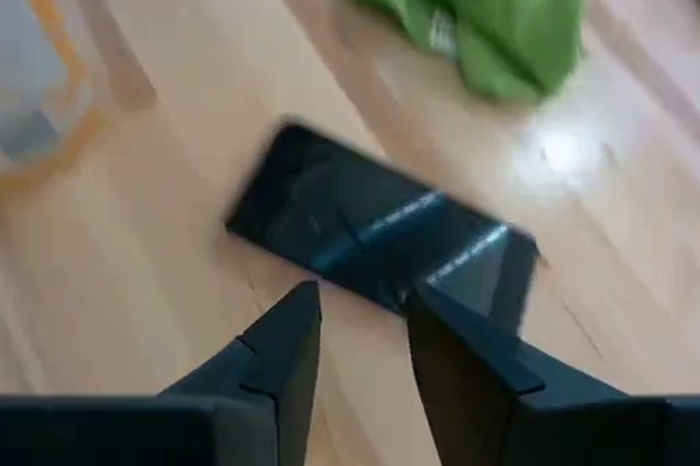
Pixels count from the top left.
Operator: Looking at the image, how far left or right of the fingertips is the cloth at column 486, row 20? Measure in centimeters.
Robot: That's 7.6 cm to the right.
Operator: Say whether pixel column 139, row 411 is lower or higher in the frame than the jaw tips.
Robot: In the frame, pixel column 139, row 411 appears lower than the jaw tips.
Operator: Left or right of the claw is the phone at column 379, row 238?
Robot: That's right.
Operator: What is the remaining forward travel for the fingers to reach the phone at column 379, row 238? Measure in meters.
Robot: About 0.101 m.
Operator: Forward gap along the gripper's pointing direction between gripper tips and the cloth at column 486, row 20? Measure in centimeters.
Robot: Approx. 18.5 cm.
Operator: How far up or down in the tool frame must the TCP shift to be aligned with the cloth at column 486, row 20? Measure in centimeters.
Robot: In the gripper frame, the vertical correction needed to align with the cloth at column 486, row 20 is 7.5 cm up.
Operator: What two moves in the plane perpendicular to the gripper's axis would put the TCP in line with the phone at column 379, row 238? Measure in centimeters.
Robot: It's 1.1 cm to the right and 2.4 cm down.
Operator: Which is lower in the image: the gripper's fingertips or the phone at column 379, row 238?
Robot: The gripper's fingertips are lower in the image.
